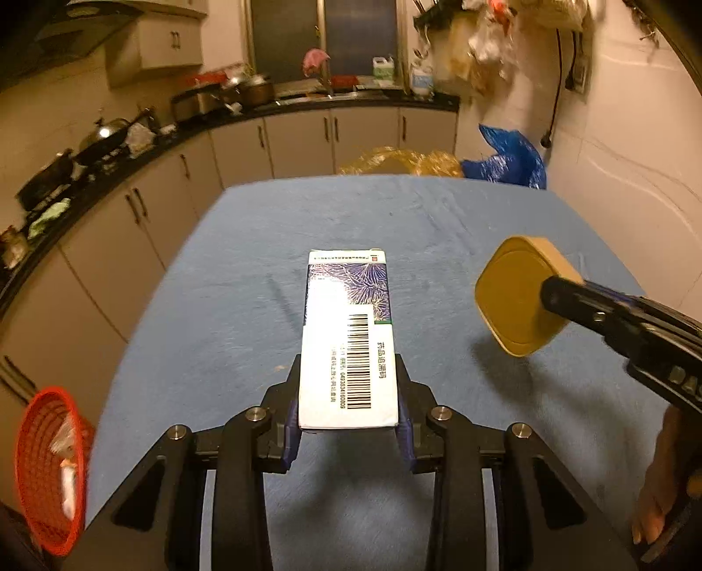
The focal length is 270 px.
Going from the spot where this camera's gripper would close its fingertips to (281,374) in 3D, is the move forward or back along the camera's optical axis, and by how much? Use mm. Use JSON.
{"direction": "forward", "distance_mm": 60}

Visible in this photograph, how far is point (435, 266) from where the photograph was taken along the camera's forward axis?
0.901ft

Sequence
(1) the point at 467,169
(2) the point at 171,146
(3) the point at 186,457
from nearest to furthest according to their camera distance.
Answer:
(3) the point at 186,457
(1) the point at 467,169
(2) the point at 171,146

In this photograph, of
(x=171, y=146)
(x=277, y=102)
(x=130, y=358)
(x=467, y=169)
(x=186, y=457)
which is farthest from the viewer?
(x=277, y=102)

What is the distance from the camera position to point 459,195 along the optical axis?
1.312 feet

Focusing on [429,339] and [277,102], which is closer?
[429,339]

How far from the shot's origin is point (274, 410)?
0.264 feet

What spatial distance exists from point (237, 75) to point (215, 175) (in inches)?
31.14

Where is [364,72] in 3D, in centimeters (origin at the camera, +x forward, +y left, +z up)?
(147.3, -11.3, 158.9)

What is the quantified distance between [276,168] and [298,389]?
1602mm

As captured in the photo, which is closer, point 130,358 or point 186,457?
point 186,457

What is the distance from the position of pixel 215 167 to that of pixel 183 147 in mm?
362

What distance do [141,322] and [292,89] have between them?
2013mm

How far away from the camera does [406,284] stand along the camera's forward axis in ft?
0.84

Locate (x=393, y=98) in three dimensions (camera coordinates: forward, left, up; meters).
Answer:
(1.210, -0.252, 1.079)

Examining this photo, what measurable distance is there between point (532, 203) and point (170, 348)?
0.58 meters

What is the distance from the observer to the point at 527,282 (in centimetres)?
13.1

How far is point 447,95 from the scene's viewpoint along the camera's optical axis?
4.093ft

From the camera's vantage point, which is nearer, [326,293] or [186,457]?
[186,457]

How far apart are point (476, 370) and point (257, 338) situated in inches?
7.04

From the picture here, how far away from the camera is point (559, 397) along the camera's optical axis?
157mm

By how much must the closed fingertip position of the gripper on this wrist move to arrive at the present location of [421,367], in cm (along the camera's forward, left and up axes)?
(6.1, -5.5, -2.2)

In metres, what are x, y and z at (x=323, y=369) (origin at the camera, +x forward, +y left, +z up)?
(0.092, 0.009, -0.027)

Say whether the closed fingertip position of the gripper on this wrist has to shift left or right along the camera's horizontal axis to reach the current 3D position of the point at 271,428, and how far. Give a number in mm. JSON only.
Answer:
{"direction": "left", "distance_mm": 24}

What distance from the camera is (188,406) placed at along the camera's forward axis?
0.546ft

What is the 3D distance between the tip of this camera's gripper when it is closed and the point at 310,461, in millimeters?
77

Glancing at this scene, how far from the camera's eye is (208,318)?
23.0 cm
